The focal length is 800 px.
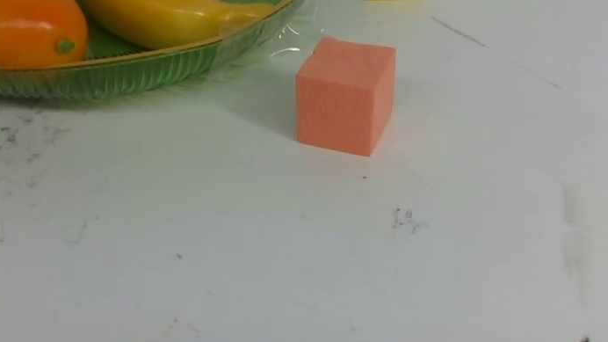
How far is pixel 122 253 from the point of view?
1.006 feet

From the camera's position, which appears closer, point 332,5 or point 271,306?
point 271,306

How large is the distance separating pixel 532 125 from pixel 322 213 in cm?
11.1

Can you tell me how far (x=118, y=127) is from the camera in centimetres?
37.1

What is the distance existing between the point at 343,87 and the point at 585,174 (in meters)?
0.108

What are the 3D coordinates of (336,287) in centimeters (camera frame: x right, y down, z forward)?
(1.2, 4.3, 29.0)

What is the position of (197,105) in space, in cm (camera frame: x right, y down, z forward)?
(-5.1, -3.1, 38.2)

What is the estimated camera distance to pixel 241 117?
0.375m

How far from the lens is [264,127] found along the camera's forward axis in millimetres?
368

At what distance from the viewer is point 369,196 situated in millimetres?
328

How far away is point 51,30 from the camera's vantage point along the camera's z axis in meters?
0.365

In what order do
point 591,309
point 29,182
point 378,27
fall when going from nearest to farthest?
point 591,309, point 29,182, point 378,27

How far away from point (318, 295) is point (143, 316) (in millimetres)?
63

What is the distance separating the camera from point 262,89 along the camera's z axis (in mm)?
392

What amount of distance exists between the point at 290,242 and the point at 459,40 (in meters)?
0.171

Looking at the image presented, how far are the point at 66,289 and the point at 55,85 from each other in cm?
10.8

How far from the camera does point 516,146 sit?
351 mm

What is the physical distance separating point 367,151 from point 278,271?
7.8 centimetres

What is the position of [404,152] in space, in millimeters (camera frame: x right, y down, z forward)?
(44, -8, 351)

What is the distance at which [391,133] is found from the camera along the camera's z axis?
0.362m

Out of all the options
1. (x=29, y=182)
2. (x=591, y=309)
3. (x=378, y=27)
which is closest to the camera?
(x=591, y=309)

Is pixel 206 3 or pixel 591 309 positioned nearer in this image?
pixel 591 309

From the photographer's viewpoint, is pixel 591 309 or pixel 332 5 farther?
pixel 332 5
